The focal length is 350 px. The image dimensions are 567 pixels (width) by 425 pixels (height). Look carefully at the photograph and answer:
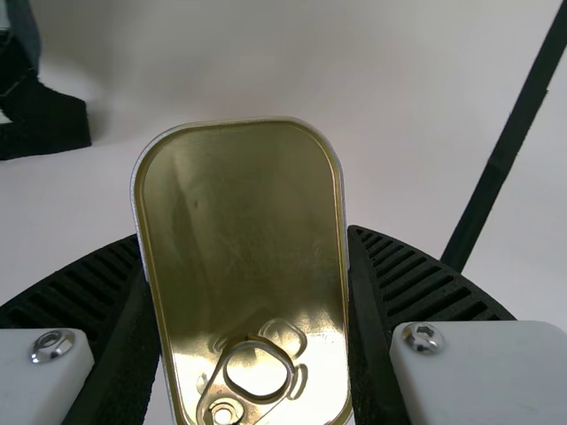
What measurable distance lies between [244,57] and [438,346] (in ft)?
0.760

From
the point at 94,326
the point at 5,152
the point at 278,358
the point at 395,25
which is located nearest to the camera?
the point at 94,326

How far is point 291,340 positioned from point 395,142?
19.5cm

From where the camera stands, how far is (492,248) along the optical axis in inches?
10.20

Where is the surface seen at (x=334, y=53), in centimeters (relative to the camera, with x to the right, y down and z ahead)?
(3.6, -11.3, 24.8)

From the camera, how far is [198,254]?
0.298ft

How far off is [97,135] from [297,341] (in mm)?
210

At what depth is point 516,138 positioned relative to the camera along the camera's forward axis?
0.260m

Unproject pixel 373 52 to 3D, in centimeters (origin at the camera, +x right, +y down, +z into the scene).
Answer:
(6.5, -11.5, 25.0)

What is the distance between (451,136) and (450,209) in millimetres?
54

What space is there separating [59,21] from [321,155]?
241 mm

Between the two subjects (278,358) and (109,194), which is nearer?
(278,358)

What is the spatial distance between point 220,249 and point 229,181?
1.8 centimetres

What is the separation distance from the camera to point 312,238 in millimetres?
94

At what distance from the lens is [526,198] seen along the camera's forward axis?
26.1 centimetres

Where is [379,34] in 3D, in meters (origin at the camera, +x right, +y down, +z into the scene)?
(0.069, -0.129, 0.251)

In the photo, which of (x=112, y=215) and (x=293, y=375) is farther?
(x=112, y=215)

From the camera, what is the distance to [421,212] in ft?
0.833

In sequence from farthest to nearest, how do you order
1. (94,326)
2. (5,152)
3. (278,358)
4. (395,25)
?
(395,25) > (5,152) > (278,358) > (94,326)

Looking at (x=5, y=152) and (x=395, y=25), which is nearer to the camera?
(x=5, y=152)

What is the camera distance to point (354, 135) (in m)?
0.249

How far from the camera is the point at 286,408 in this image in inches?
3.77

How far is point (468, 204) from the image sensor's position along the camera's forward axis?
257mm
